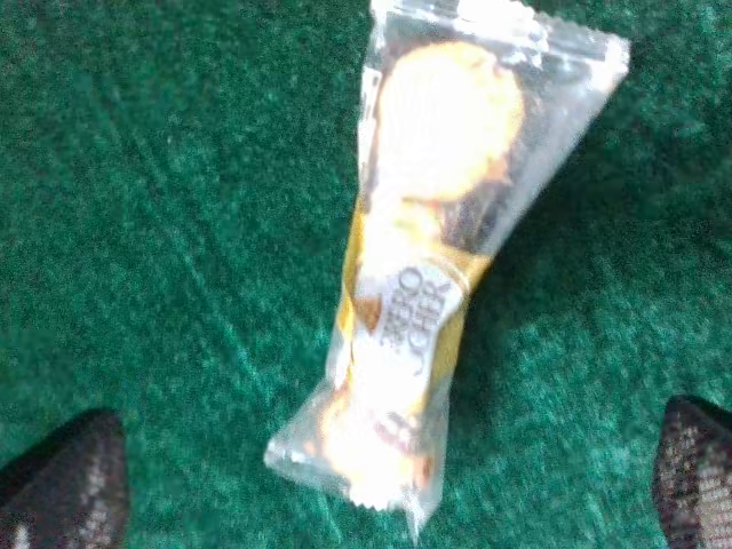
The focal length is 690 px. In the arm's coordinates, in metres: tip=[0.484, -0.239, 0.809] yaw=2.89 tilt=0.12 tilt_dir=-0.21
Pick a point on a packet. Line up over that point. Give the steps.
Packet: pixel (482, 92)
Where the gripper would land: (405, 335)
Offset right in the image ≈ 0.015 m
Offset up in the image ≈ 0.053 m
Image right, in the arm's axes = (cos(yaw), sin(yaw)) = (cos(2.89), sin(2.89)) = (-0.969, 0.249)
Image up, in the arm's axes = (-sin(yaw), cos(yaw)) = (-0.249, -0.969)
Move = offset right * image right + offset up * image up = 0.015 * (-0.969, 0.249) + 0.053 * (-0.249, -0.969) = (-0.028, -0.048) m
Target = tip + move = (0.484, -0.239) + (-0.028, -0.048) = (0.456, -0.287) m
Length of the move = sqrt((-0.028)^2 + (-0.048)^2) = 0.056 m
Lined up before moving (within 0.02 m)? 0.056 >= 0.02, so no
